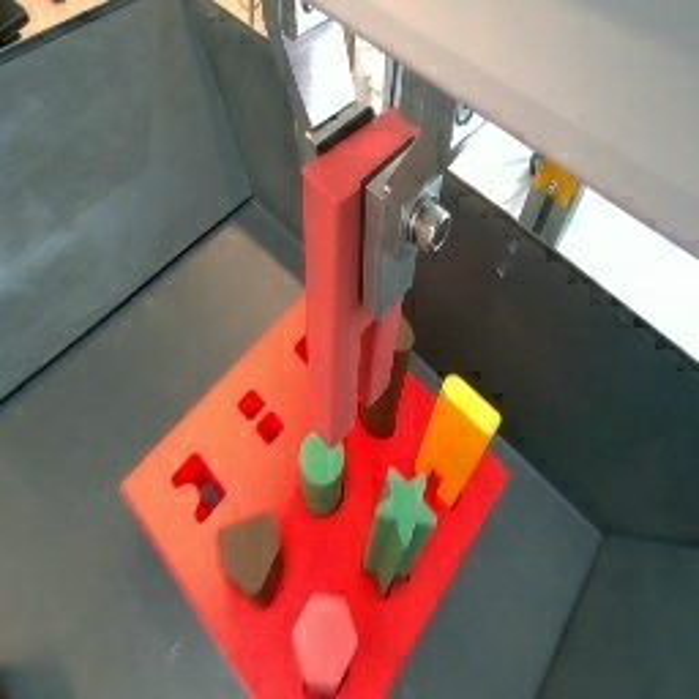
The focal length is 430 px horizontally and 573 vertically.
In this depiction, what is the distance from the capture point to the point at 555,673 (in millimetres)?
339

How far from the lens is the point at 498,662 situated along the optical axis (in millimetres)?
347

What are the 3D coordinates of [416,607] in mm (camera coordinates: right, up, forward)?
(56, -144, 316)

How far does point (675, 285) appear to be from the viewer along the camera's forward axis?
0.385 metres

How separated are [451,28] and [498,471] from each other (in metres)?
0.336

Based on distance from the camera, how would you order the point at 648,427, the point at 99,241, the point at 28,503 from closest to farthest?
the point at 648,427 → the point at 28,503 → the point at 99,241

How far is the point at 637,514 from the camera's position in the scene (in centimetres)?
36.6

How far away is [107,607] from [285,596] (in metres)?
0.159

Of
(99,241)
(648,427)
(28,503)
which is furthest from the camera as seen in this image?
(99,241)

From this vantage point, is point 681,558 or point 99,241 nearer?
point 681,558

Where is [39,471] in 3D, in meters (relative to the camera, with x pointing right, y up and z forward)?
(-0.284, -0.086, 0.397)

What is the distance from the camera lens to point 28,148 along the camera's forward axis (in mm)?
431

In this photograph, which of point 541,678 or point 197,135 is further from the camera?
point 197,135

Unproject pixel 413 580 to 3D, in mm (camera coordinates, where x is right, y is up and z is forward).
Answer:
(55, -132, 324)

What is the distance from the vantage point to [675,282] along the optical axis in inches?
15.22

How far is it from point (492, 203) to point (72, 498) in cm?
42.5

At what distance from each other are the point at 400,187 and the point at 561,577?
14.52 inches

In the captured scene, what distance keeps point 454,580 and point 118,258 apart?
0.430m

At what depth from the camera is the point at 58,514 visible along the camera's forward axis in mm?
381

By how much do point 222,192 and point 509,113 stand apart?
0.515m

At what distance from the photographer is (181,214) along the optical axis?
51.1 cm

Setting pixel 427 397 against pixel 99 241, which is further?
pixel 99 241

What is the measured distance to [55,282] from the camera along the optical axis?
44.3 cm
